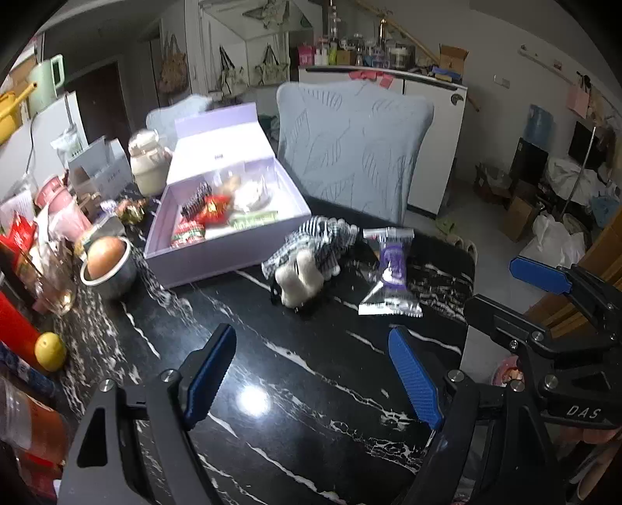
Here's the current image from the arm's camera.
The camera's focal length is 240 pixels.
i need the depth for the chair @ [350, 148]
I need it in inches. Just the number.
22.5

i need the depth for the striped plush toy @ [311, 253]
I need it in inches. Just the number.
9.1

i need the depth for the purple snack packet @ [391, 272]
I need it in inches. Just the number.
9.3

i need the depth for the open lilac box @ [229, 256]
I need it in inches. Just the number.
11.3

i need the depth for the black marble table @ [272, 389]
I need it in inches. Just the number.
7.8

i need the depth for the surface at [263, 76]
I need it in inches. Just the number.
72.3

